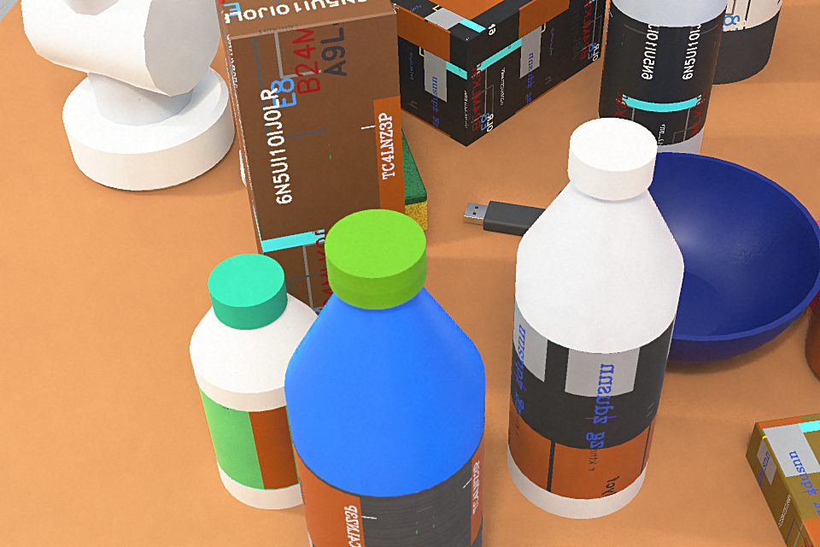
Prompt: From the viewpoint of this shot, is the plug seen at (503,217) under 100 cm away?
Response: yep

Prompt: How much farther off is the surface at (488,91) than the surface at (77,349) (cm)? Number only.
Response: 9.6

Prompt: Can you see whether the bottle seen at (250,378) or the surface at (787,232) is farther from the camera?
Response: surface at (787,232)

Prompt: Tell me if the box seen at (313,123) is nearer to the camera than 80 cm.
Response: yep

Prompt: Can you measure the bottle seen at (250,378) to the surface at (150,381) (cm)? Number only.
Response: 13.2

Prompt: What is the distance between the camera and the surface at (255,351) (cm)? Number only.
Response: 45.0

